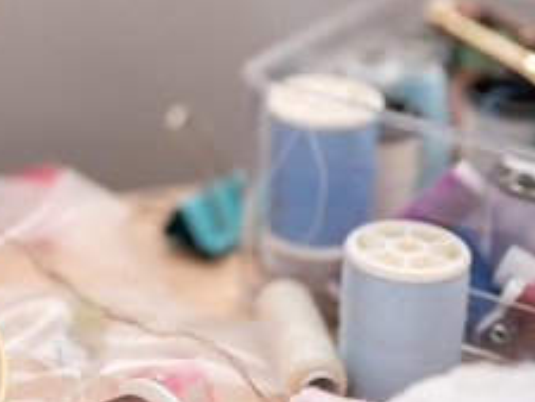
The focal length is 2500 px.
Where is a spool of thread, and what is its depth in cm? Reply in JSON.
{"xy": [400, 305], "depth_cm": 79.0}
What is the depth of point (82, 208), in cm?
95.2
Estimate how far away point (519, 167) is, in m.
0.847
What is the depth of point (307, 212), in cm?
87.3
